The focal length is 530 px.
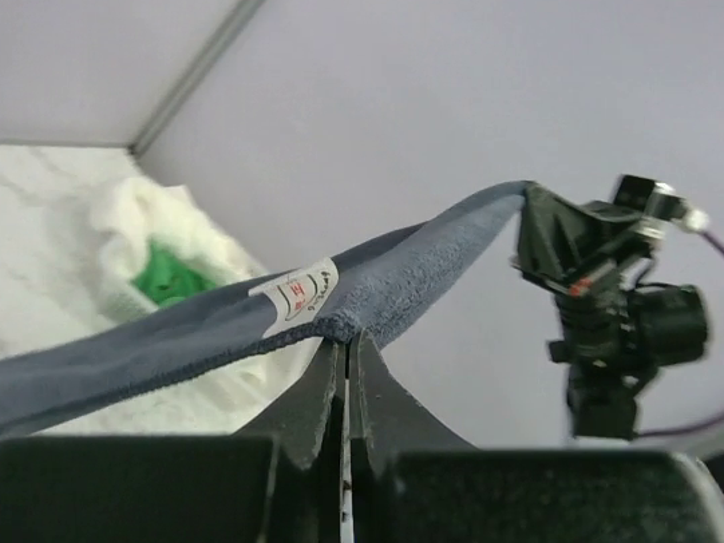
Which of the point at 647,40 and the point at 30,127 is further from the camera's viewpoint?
the point at 30,127

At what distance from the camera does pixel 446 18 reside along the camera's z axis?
825mm

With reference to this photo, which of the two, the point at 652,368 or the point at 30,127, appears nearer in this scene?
the point at 652,368

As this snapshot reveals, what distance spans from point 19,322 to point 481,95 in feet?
2.428

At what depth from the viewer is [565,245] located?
1.421 ft

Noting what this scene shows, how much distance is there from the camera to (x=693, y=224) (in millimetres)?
476

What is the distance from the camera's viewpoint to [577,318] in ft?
1.568

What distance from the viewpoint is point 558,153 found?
800mm

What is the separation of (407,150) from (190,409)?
1.785ft

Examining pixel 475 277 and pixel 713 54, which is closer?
pixel 713 54

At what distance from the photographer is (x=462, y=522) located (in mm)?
31

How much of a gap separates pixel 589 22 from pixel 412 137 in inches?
12.00

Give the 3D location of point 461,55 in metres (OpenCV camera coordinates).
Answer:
(0.156, -0.342, 0.828)

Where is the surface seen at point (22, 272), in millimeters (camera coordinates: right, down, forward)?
(-474, 1, 716)

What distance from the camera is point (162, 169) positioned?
43.03 inches

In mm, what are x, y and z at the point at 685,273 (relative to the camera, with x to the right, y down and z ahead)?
(473, 3, 768)

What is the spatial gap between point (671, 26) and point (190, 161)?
0.853m

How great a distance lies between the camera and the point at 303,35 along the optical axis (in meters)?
0.920

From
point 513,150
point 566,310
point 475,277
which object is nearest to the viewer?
point 566,310

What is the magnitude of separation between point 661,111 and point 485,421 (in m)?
0.564

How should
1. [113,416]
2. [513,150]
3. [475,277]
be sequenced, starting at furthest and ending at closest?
[475,277] → [513,150] → [113,416]

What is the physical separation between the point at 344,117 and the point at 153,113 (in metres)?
0.416

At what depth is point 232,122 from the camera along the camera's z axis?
1.008 m
